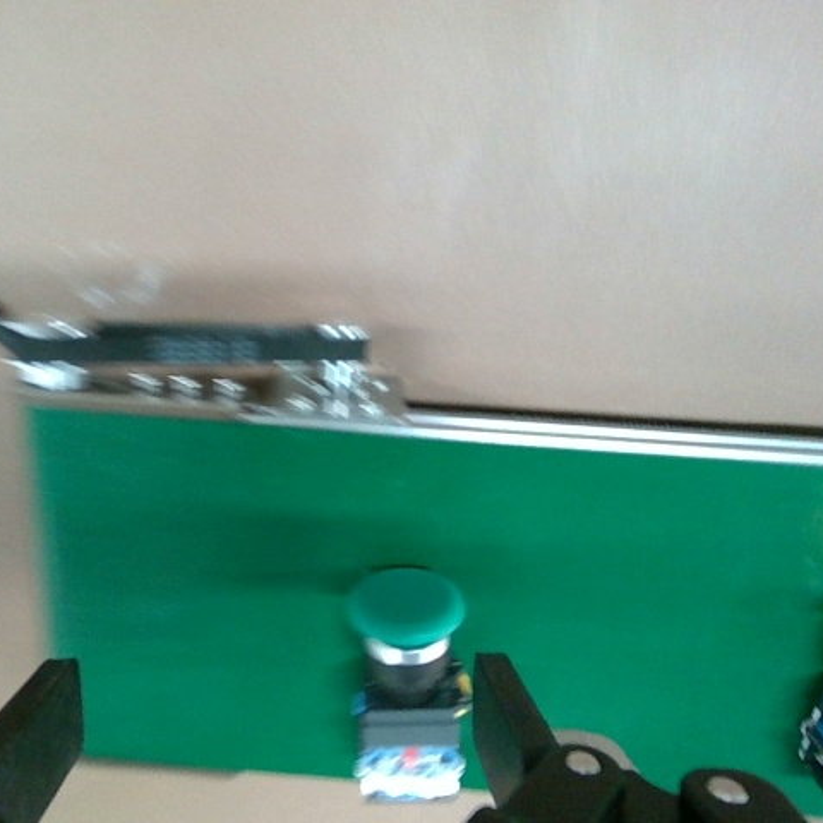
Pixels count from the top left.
aligned with the green button located at (403,607) within 27 millimetres? Answer: no
What's the along-axis gap between the gripper tips and the green button located at (403,607), in mm? Leave out the unit. Answer: 69
